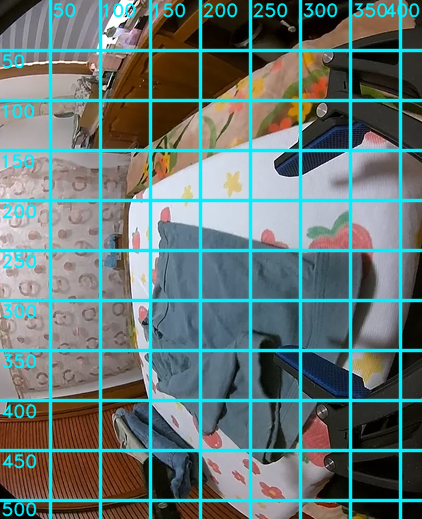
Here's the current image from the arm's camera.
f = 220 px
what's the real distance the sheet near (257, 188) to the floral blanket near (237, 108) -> ~47.5 cm.
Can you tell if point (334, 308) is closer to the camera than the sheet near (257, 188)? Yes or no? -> Yes.
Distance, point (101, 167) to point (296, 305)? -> ~209.3 cm.
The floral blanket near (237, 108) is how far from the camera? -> ~50.0 cm.
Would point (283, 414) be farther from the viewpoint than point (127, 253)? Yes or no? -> No.
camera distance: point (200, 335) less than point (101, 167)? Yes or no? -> Yes.
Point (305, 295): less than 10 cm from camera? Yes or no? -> No.
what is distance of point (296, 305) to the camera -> ~15.0 cm.
